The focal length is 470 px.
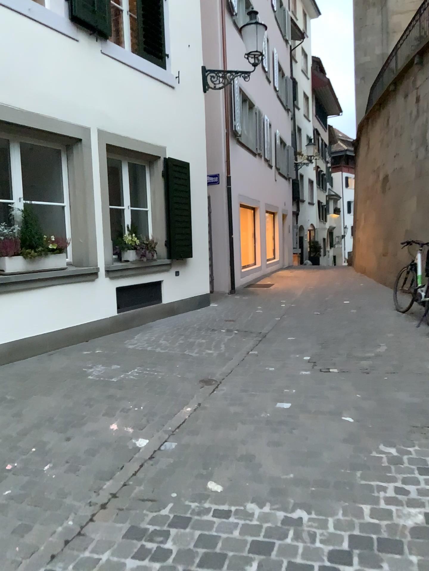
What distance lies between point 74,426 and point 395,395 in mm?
2337

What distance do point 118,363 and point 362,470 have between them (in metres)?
2.80

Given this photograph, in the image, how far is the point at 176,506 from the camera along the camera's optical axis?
7.53ft

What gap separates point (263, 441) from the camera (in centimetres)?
293

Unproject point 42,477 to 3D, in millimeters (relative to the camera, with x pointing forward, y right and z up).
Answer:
(2605, -942, -1093)

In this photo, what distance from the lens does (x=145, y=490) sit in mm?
2453

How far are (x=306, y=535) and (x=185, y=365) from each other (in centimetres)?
277

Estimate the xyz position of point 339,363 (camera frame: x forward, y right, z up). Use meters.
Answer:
(4.45, 1.19, -0.79)

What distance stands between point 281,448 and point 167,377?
1.72 m

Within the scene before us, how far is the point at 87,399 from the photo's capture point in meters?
3.73

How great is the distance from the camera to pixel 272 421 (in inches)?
127

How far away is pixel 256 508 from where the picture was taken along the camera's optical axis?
7.28 ft

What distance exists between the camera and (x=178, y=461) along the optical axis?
2.75 meters

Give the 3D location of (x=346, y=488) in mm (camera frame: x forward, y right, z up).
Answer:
(2322, 652, -1029)

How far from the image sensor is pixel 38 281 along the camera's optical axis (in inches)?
195

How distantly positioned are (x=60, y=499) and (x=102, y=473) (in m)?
0.30

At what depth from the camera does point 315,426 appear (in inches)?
122
